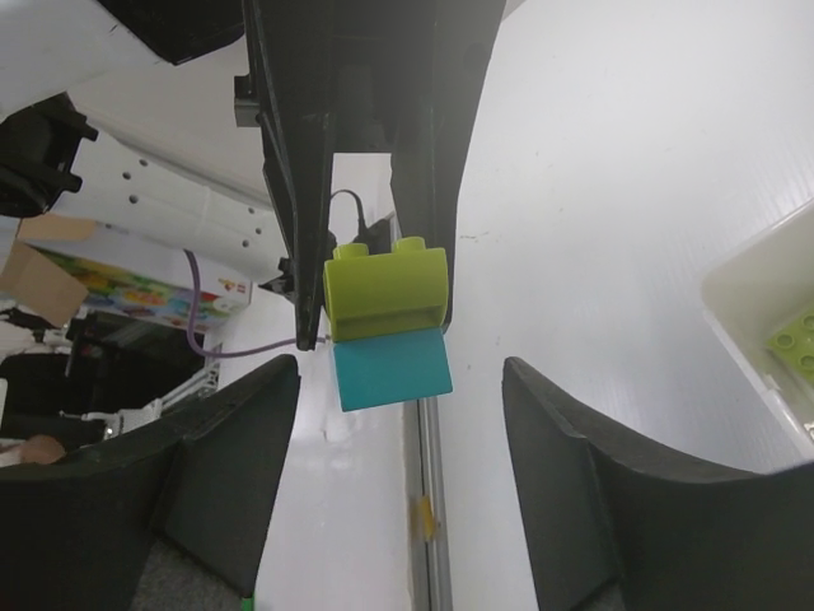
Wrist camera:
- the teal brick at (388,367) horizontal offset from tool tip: left: 0.1 in
